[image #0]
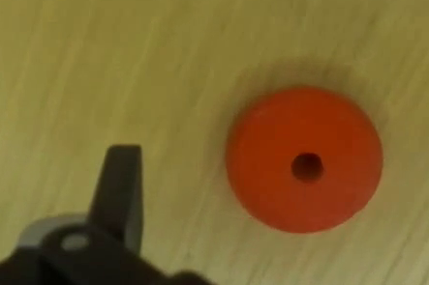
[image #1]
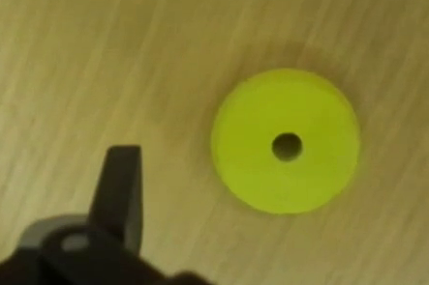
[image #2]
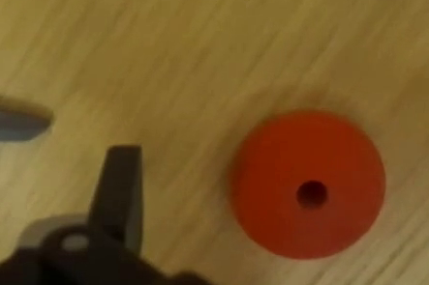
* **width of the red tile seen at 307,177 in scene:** 1.5 inches
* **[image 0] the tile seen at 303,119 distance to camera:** 6.5 inches
